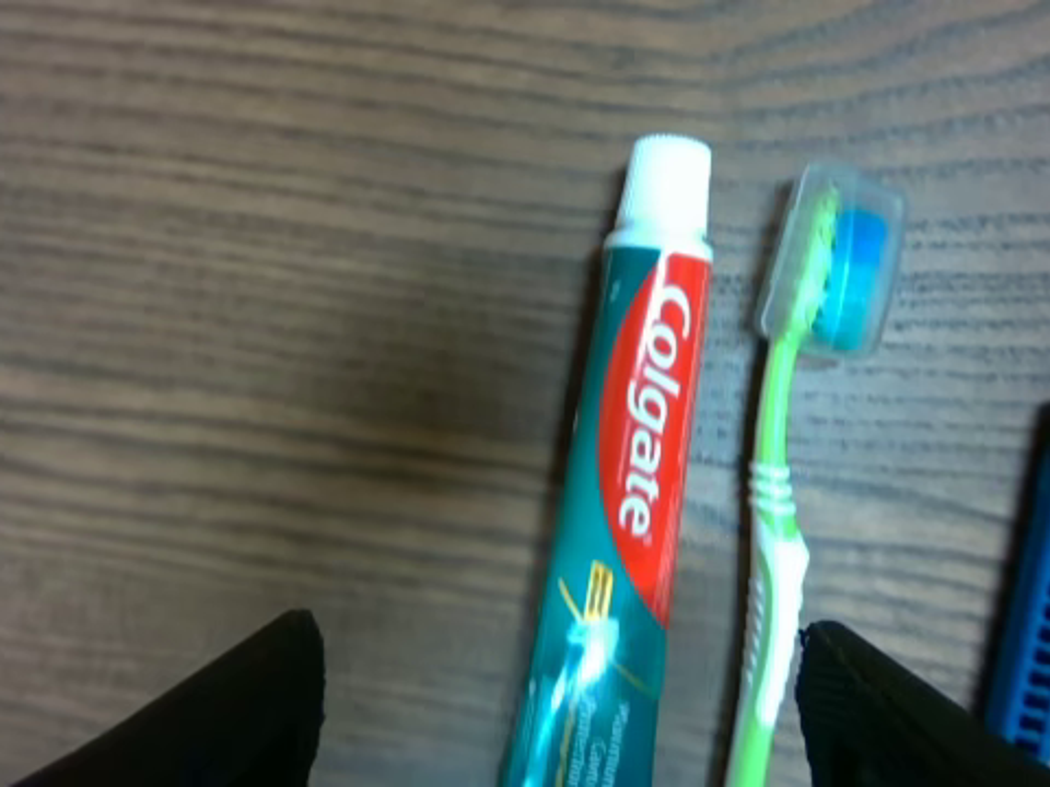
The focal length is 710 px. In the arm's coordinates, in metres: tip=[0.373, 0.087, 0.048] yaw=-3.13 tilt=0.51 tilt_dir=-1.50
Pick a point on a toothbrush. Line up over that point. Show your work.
Toothbrush: pixel (830, 285)
Spot straight below the gripper: (567, 583)
Error right in the image ≈ 0.050 m
Error up in the image ≈ 0.057 m
Image right, in the arm's axes = (cos(yaw), sin(yaw)) = (cos(-3.13), sin(-3.13)) = (-1.000, -0.012)
Image up, in the arm's axes = (-sin(yaw), cos(yaw)) = (0.012, -1.000)
Move = error right × image right + error up × image up = 0.050 × (-1.000, -0.012) + 0.057 × (0.012, -1.000) = (-0.049, -0.058) m
New position = tip + move = (0.373, 0.087) + (-0.049, -0.058) = (0.324, 0.029) m
Length of the move = √((-0.049)² + (-0.058)²) = 0.076 m
Lined up before moving (within 0.02 m)? 0.076 ≥ 0.02, so no
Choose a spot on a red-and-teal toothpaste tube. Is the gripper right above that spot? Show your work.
Red-and-teal toothpaste tube: pixel (587, 720)
Spot straight below the gripper: (567, 583)
Error right in the image ≈ 0.005 m
Error up in the image ≈ -0.026 m
Image right, in the arm's axes = (cos(yaw), sin(yaw)) = (cos(-3.13), sin(-3.13)) = (-1.000, -0.012)
Image up, in the arm's axes = (-sin(yaw), cos(yaw)) = (0.012, -1.000)
Move = error right × image right + error up × image up = 0.005 × (-1.000, -0.012) + (-0.026) × (0.012, -1.000) = (-0.005, 0.026) m
New position = tip + move = (0.373, 0.087) + (-0.005, 0.026) = (0.368, 0.113) m
Length of the move = √((-0.005)² + 0.026²) = 0.026 m
Lined up (within 0.02 m)? 0.026 ≥ 0.02, so no
